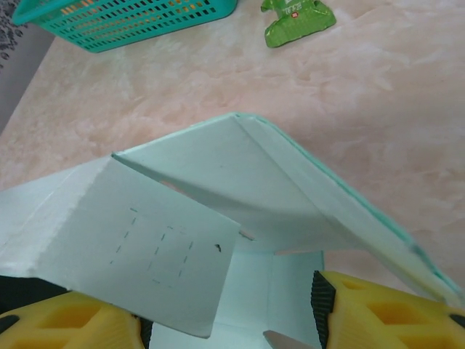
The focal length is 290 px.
Q1. vector from the fingertips to the green packet, camera axes (x forward, y left, z up), in cm?
A1. [19.0, -6.9, 19.5]

